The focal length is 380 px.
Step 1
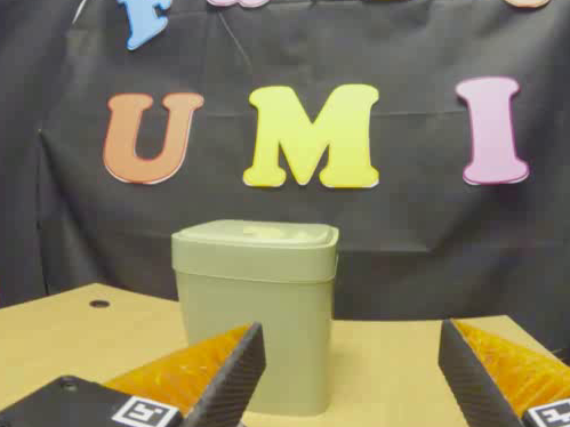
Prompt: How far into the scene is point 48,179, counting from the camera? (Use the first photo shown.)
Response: 99.9 centimetres

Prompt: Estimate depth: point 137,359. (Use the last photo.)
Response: 59.9 centimetres

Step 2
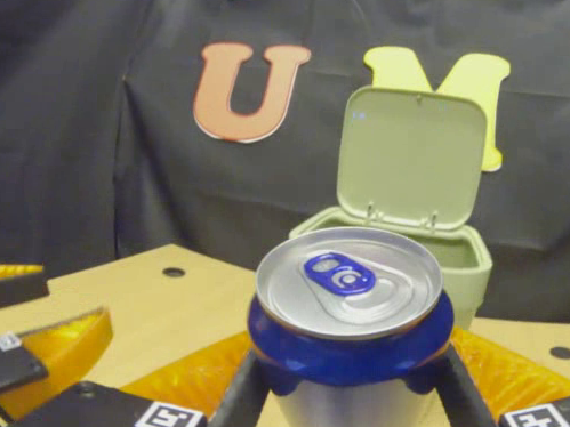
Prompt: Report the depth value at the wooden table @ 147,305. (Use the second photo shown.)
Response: 68.9 centimetres

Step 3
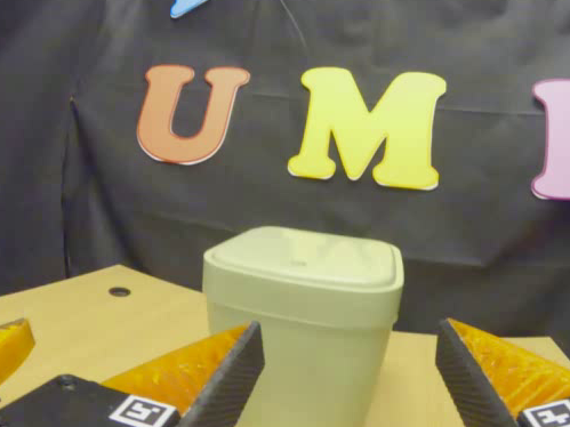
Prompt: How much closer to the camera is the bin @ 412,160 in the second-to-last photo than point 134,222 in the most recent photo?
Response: 51.4 centimetres

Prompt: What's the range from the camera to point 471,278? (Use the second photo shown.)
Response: 29.1 centimetres

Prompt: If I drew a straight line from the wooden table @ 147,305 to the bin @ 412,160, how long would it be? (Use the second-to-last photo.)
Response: 59.2 centimetres

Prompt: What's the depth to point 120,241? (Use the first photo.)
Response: 99.4 centimetres

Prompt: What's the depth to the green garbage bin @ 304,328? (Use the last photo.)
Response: 33.8 centimetres

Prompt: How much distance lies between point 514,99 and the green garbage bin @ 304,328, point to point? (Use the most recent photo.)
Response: 69.7 centimetres

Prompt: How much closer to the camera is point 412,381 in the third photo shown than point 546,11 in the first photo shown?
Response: 9.2 centimetres

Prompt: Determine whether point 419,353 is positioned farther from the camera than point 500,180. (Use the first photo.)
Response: nope

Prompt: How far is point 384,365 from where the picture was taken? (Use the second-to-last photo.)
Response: 9.0 centimetres

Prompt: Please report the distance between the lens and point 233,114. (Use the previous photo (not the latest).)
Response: 91.2 centimetres

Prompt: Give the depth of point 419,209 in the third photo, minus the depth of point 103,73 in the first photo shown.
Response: -25.8 centimetres

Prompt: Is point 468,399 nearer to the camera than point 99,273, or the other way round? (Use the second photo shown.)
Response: point 468,399

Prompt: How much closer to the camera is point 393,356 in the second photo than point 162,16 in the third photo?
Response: 83.8 centimetres

